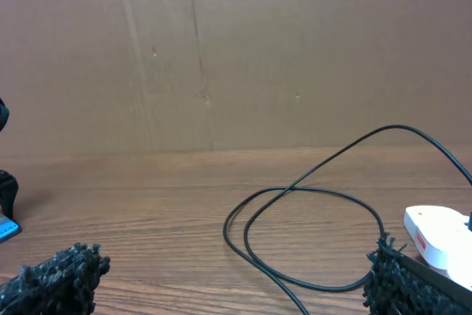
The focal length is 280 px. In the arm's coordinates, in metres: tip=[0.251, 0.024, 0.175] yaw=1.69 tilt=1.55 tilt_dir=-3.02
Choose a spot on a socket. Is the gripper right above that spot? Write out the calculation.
Socket: at (449, 236)
Where the gripper would land: below the picture
Offset right in the picture ~ 0.195 m
Offset up in the picture ~ 0.148 m
Picture right, in the arm's axes = (cos(yaw), sin(yaw)) = (cos(1.69), sin(1.69)) = (-0.119, 0.993)
Picture up, in the arm's axes = (-sin(yaw), cos(yaw)) = (-0.993, -0.119)
Move = offset right * picture right + offset up * picture up = 0.195 * (-0.119, 0.993) + 0.148 * (-0.993, -0.119) = (-0.170, 0.176) m
Goal = tip + move = (0.251, 0.024) + (-0.170, 0.176) = (0.081, 0.200) m
Length of the move = sqrt((-0.170)**2 + 0.176**2) = 0.245 m
Lined up (within 0.02 m)? 0.245 >= 0.02, so no
